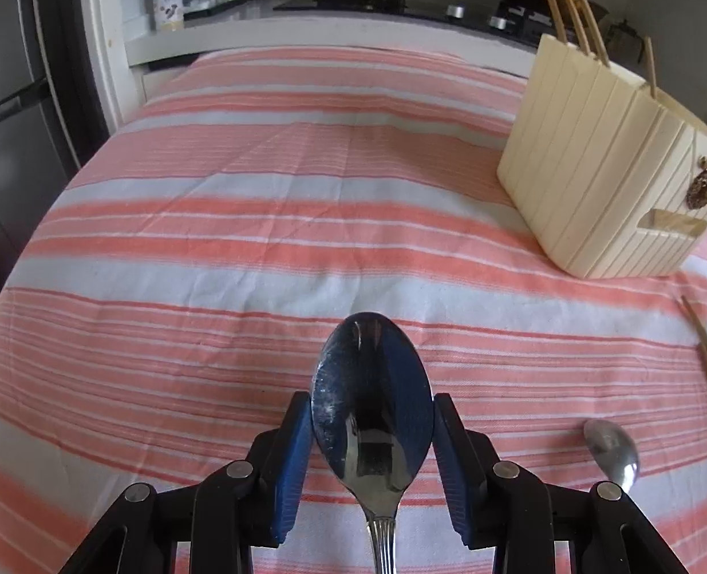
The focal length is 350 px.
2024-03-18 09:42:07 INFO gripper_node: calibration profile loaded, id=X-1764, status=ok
please estimate depth for the cream holder @ (620, 192)
Answer: Around 14.4 cm.
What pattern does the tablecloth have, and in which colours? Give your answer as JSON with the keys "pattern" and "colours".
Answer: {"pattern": "stripes", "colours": ["pink", "coral", "white"]}
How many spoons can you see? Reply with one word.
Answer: Two
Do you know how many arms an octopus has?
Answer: An octopus has eight arms.
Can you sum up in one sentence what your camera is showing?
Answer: My gripper's two fingers are on either side of a shiny metal spoon above a cloth-covered table, with another spoon and a cream container holding thin sticks nearby.
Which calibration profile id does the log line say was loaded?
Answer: The loaded calibration profile id is X-1764.
